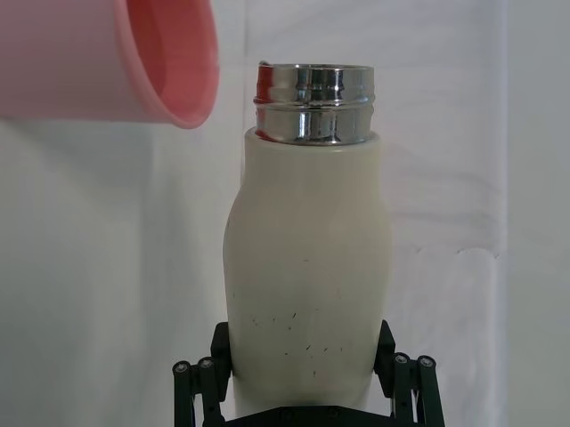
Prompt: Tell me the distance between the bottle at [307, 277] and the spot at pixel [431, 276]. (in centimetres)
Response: 30.2

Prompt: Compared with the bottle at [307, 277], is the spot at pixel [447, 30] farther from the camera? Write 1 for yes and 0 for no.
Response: 1

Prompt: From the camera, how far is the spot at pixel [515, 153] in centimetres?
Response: 37.5

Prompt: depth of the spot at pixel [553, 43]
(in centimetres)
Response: 36.9

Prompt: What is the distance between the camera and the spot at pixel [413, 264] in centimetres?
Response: 37.9

